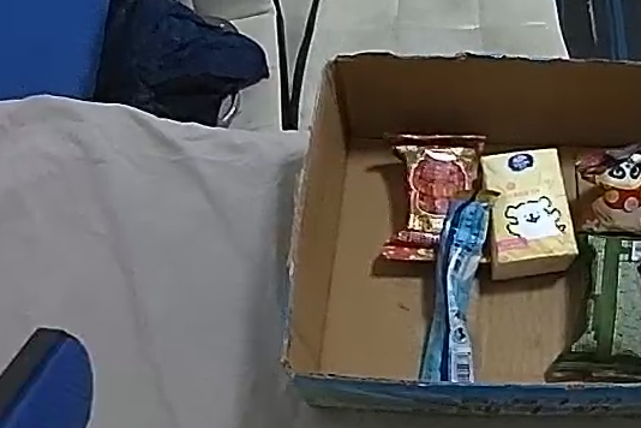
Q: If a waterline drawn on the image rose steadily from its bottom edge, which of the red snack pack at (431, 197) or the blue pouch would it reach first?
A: The blue pouch.
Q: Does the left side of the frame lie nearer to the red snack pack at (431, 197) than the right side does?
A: No.
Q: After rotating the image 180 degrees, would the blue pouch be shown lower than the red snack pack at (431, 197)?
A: No.
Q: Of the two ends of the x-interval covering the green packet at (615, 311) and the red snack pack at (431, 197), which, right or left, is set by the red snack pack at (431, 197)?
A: Left.
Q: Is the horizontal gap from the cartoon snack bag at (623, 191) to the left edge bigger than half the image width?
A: Yes.
